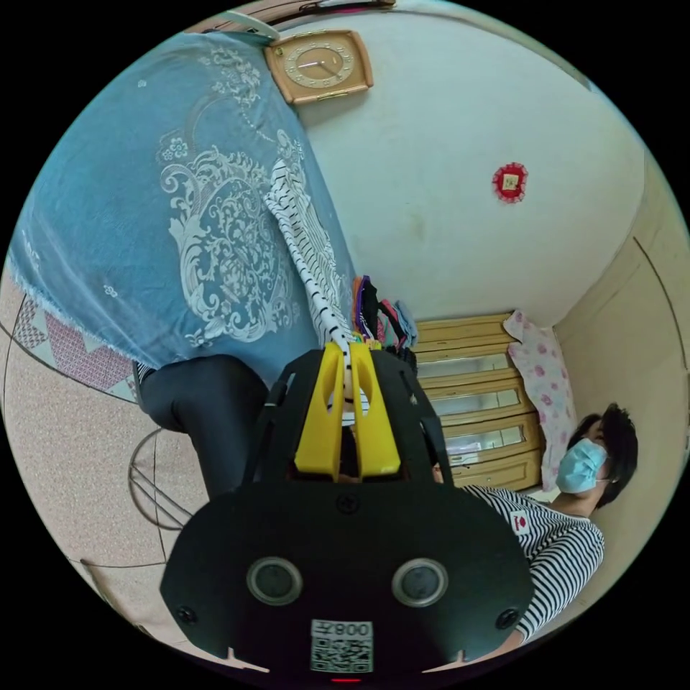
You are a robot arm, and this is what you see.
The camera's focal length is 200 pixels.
point (445, 420) camera depth: 220.8 centimeters
depth reading for point (311, 188): 85.6 centimeters
point (478, 398) z-depth: 216.3 centimeters
